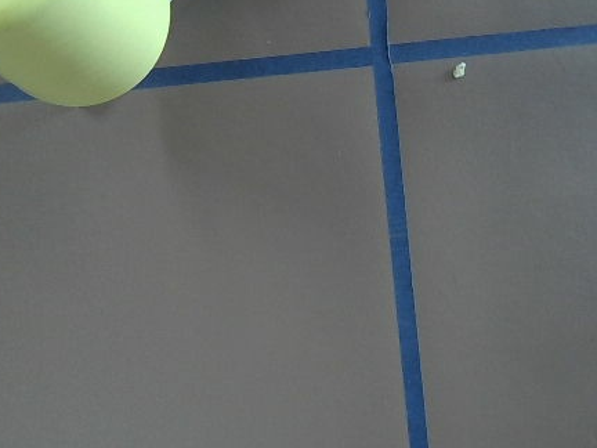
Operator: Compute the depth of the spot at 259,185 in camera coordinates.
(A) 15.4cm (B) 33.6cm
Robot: B
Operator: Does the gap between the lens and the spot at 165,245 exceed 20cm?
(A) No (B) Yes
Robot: B
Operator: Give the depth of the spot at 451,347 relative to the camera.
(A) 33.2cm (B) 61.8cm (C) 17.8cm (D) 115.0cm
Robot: A
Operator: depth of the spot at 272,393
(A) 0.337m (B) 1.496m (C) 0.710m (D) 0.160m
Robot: A
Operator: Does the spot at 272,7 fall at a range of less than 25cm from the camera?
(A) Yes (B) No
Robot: B
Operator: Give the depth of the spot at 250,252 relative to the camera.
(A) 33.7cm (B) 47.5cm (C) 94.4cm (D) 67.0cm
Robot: A
